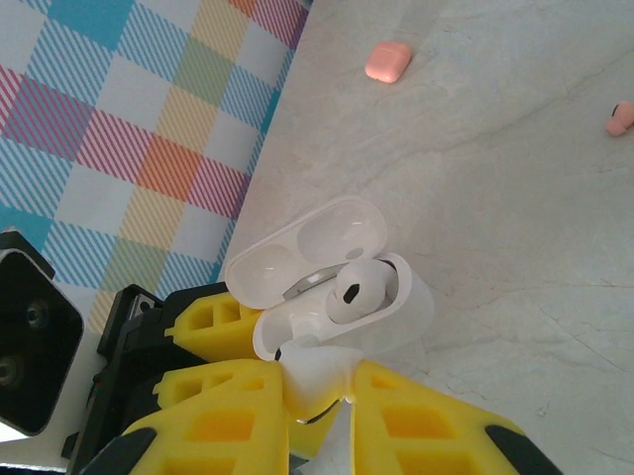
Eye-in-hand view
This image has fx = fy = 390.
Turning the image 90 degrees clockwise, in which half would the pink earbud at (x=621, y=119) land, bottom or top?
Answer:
Bottom.
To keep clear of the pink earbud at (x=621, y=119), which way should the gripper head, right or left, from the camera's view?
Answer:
Left.
